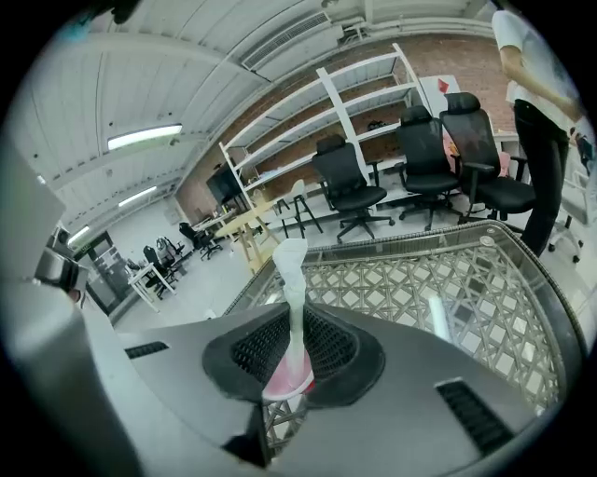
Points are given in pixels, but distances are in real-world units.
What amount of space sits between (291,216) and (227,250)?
2.25m

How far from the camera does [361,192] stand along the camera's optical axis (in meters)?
1.39

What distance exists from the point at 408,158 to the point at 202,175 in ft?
15.49

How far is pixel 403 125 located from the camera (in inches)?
42.29

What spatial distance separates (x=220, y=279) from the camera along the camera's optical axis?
80.15 inches

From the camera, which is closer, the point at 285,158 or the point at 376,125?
the point at 376,125

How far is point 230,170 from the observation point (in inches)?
100.82

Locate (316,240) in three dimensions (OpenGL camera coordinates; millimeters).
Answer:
(229, -63, -1791)

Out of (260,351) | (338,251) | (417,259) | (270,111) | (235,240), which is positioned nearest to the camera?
(260,351)

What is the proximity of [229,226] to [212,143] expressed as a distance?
121.31 inches

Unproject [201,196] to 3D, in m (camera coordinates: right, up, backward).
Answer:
(-3.137, 1.294, -3.972)

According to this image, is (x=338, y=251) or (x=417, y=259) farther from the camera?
(x=338, y=251)

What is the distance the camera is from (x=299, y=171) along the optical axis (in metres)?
2.46

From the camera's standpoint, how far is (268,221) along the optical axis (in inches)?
111.78

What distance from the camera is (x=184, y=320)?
4.820 feet

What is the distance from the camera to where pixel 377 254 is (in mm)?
287

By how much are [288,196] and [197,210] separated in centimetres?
378.3
